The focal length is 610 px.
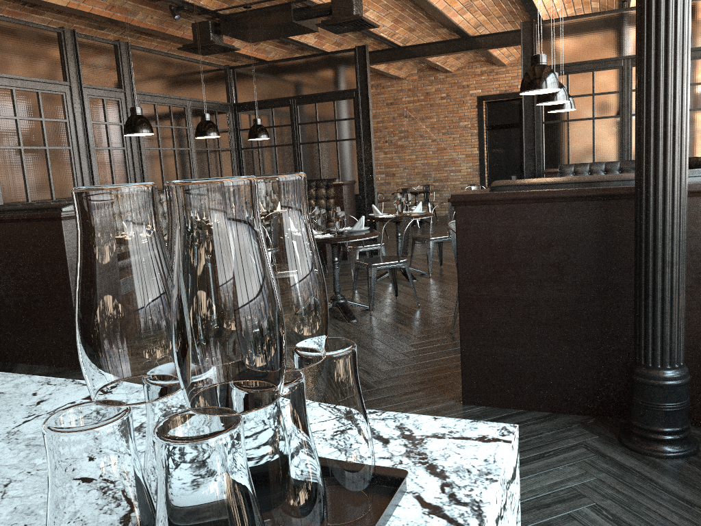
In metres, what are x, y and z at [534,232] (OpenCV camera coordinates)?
(0.92, -0.15, 3.04)

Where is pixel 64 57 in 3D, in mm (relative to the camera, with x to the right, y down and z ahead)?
(-3194, -2291, 6784)

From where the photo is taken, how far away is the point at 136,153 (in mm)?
7845

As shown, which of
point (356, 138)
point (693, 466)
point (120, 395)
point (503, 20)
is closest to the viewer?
point (120, 395)

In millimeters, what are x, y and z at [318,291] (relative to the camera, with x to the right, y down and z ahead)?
(-34, 31, 653)

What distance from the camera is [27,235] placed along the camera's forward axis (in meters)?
4.45

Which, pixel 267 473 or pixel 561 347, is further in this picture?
pixel 561 347

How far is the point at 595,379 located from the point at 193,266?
2930mm

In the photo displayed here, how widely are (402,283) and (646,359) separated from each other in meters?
4.30

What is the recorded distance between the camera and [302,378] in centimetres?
63

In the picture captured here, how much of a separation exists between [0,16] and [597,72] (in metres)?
6.88

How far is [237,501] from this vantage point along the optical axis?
0.52 m

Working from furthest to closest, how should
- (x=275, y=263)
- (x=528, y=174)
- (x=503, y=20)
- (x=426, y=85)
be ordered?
(x=426, y=85)
(x=503, y=20)
(x=528, y=174)
(x=275, y=263)

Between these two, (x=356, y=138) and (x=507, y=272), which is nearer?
(x=507, y=272)

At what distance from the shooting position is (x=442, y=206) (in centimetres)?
1545

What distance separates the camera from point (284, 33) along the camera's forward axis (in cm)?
829

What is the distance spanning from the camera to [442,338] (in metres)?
4.63

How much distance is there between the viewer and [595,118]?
7.86 meters

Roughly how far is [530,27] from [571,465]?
683 cm

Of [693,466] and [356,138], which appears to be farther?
[356,138]

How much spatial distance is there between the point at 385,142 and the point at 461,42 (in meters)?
5.12

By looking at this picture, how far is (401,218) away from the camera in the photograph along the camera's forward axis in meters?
6.77

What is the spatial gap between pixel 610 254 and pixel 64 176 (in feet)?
19.7
